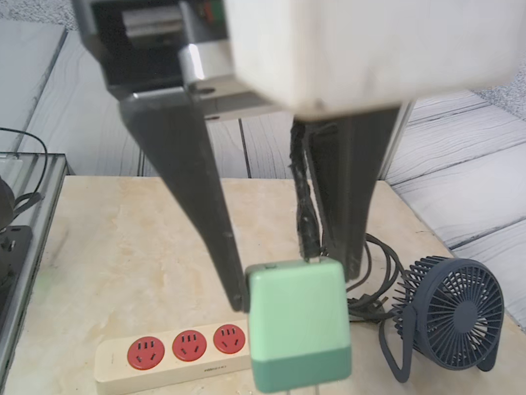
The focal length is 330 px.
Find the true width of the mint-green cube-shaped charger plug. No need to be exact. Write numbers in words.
Four centimetres.
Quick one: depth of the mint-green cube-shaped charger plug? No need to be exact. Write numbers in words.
Thirteen centimetres.
